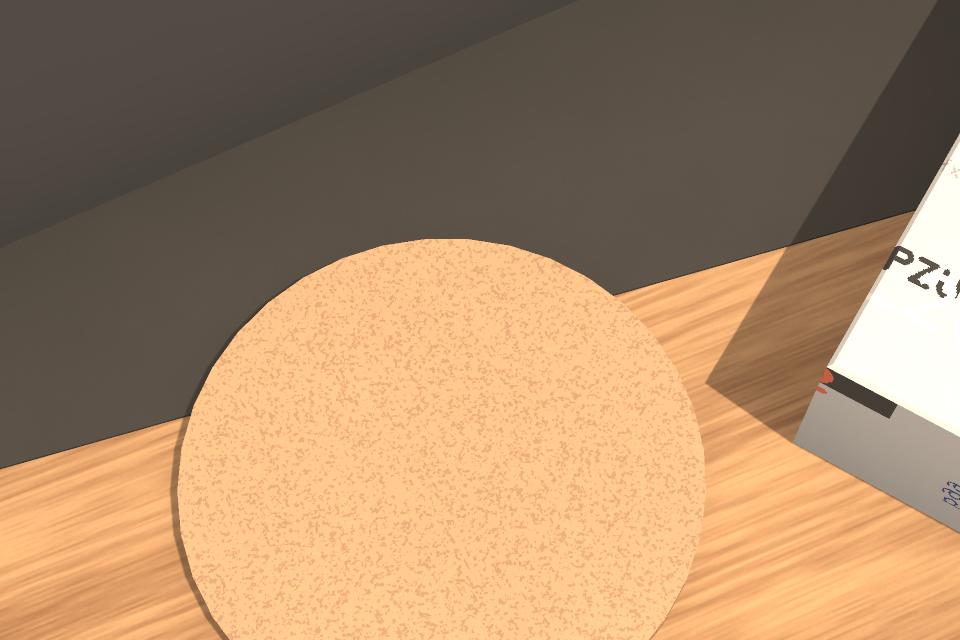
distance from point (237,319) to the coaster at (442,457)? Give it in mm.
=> 54
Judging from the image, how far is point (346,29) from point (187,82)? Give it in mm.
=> 36
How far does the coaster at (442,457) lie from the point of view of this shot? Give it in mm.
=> 306
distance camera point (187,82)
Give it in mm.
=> 316
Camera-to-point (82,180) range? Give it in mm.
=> 327
